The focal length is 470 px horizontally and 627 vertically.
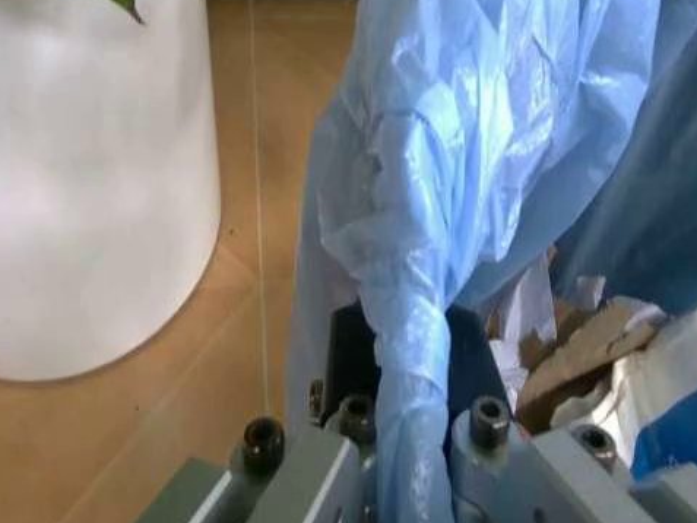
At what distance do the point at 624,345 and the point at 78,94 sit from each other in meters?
0.33

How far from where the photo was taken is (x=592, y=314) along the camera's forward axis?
0.20 m

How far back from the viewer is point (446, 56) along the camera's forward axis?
104 millimetres

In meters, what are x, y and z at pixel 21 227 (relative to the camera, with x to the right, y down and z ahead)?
(-0.240, -0.019, 0.352)

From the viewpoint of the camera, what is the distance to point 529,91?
4.59 inches

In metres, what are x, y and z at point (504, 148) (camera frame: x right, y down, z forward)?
(0.037, -0.020, 0.113)

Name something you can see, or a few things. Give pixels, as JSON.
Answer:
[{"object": "bag", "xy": [425, 235]}]

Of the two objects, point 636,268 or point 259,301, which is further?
point 259,301

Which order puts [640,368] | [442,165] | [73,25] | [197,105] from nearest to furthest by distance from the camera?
[442,165], [640,368], [73,25], [197,105]

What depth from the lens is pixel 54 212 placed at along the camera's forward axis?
35.7cm

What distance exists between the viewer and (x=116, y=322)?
1.523 ft

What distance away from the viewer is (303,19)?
79.7 cm

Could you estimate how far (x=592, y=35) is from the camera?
127mm

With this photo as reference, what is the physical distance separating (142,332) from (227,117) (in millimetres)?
278

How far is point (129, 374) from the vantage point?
0.50 m

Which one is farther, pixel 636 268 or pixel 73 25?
pixel 73 25

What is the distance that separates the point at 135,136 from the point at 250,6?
1.595 ft

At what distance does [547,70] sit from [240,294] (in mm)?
477
